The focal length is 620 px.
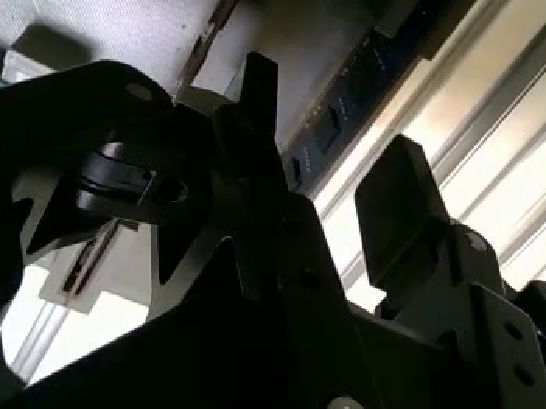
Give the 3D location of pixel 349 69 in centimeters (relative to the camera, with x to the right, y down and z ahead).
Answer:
(1.9, -3.4, 15.1)

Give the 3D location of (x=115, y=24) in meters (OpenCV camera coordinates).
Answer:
(-0.038, -0.044, 0.148)

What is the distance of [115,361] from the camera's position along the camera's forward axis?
0.230ft

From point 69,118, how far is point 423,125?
10.9cm

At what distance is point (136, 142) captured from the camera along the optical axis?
98mm

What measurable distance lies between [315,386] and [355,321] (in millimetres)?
20

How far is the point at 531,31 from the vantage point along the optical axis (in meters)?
0.157

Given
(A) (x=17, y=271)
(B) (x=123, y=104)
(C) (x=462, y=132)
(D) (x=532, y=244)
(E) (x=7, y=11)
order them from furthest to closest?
(D) (x=532, y=244), (C) (x=462, y=132), (E) (x=7, y=11), (B) (x=123, y=104), (A) (x=17, y=271)

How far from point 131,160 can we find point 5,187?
2.5 cm

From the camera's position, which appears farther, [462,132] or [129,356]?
[462,132]

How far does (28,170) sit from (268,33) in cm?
8.3

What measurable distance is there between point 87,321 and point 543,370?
0.169m

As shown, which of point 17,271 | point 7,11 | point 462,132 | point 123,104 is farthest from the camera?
point 462,132

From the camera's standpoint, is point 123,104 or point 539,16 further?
point 539,16

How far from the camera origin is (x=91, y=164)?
98mm

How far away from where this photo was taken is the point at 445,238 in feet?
0.388

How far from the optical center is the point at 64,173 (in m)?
0.094

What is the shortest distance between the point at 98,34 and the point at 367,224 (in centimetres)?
8.0

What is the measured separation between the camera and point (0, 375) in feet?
0.229

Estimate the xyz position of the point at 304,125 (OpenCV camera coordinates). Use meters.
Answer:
(0.009, -0.022, 0.165)

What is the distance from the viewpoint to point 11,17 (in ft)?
0.482

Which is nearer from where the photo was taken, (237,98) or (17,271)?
(17,271)

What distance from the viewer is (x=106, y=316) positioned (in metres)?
0.218
